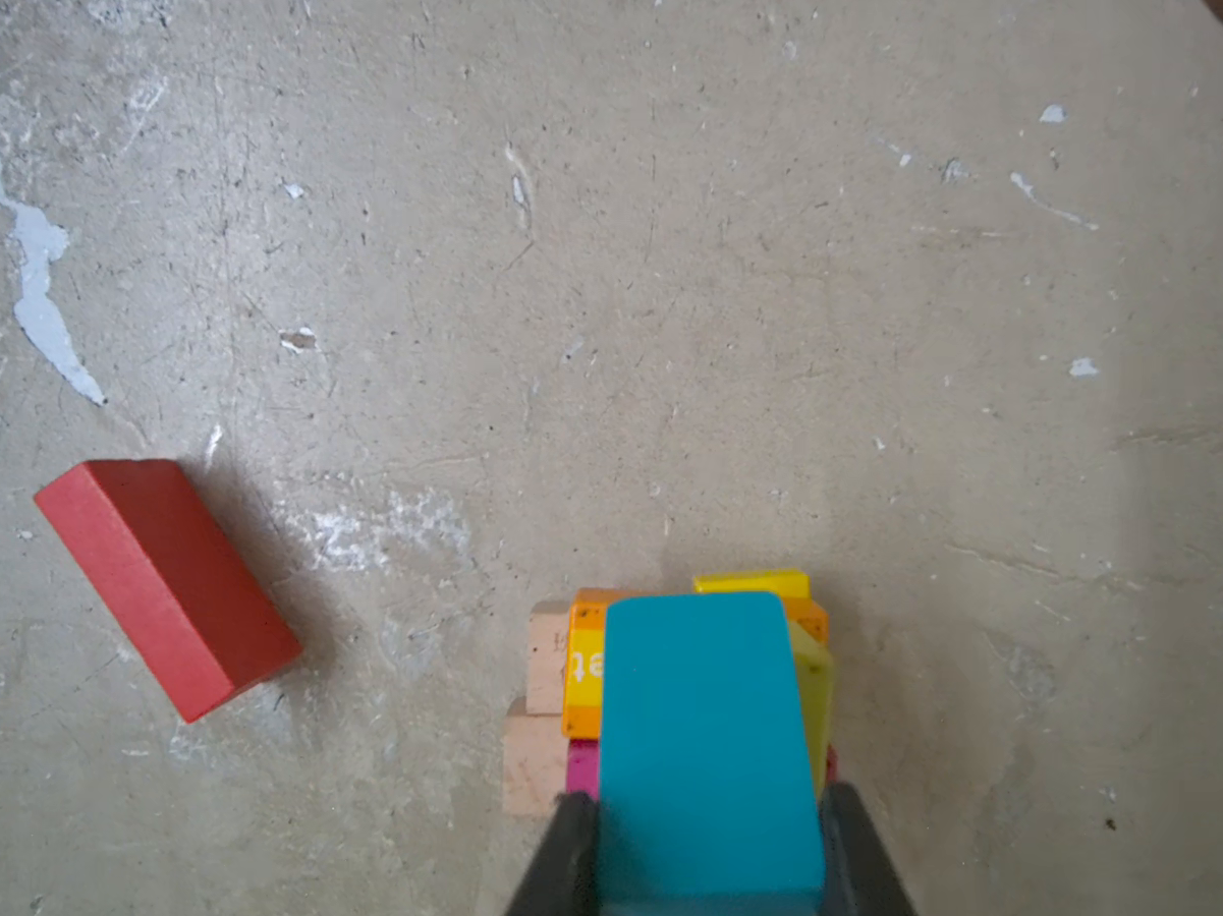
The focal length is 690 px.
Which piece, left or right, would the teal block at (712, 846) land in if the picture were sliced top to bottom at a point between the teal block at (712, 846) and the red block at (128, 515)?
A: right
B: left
A
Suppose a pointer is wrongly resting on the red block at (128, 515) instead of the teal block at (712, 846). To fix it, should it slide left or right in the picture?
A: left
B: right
B
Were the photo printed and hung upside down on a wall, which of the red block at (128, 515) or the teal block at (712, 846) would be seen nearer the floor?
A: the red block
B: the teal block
A
